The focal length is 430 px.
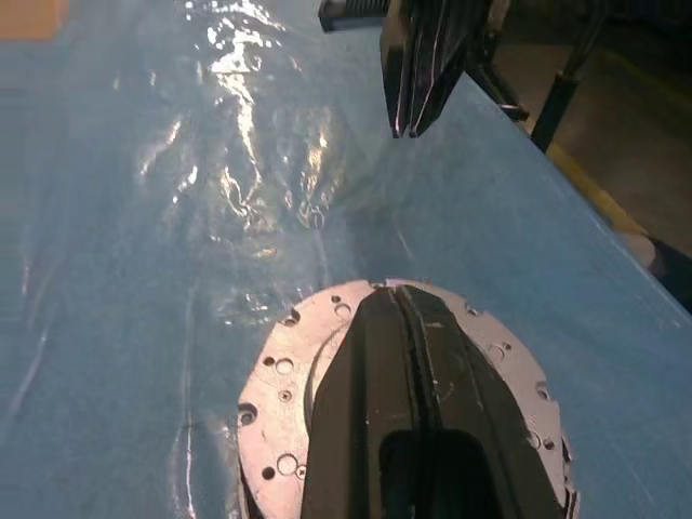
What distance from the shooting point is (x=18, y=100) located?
27.2cm

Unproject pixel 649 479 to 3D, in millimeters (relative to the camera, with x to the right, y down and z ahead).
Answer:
(106, 76, 148)

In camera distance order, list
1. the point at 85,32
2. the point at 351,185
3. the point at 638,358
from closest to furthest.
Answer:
the point at 638,358 → the point at 351,185 → the point at 85,32

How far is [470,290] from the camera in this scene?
0.651 ft

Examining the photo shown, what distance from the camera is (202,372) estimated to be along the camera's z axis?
0.161m

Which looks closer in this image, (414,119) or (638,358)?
(414,119)

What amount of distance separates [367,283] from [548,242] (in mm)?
129

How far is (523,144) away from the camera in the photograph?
0.937ft

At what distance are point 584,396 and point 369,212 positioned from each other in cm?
13.0

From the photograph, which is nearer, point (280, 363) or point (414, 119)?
point (280, 363)

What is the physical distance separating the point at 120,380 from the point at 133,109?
19.5cm

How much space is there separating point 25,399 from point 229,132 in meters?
0.182

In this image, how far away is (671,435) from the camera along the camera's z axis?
0.524 feet

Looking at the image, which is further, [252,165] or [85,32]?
[85,32]

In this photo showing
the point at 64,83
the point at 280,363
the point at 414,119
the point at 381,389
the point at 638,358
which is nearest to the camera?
the point at 381,389

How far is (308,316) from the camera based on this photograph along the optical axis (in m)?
0.133

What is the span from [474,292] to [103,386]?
0.517 ft

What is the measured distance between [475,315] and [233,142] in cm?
19.0

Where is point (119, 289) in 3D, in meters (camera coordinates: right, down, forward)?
(-0.099, 0.011, 0.183)

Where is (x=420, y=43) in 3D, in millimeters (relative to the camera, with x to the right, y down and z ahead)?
(25, -76, 147)

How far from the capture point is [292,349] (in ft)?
0.409

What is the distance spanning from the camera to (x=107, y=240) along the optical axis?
0.201 meters

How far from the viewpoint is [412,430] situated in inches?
2.37
